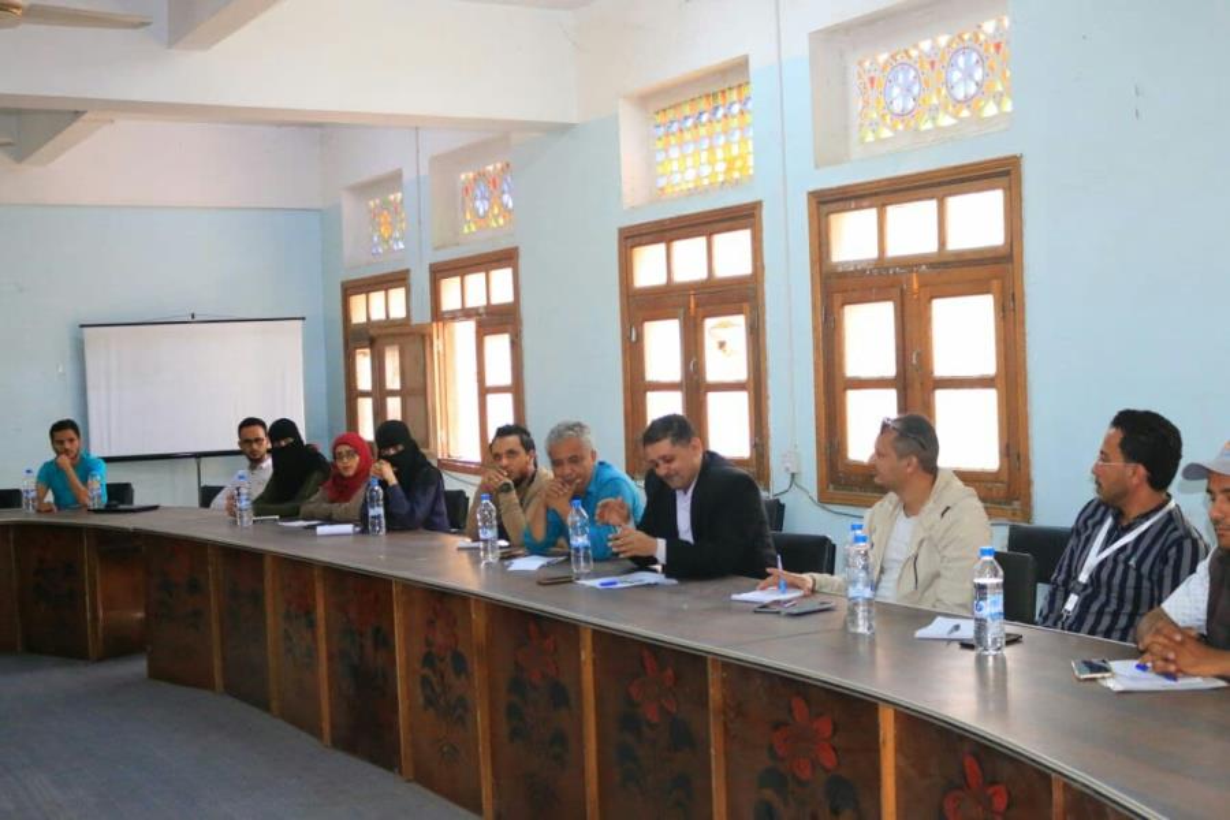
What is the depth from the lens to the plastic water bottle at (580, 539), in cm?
457.8
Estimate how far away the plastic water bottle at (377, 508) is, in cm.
600.8
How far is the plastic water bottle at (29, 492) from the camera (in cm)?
793.4
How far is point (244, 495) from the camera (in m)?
6.605
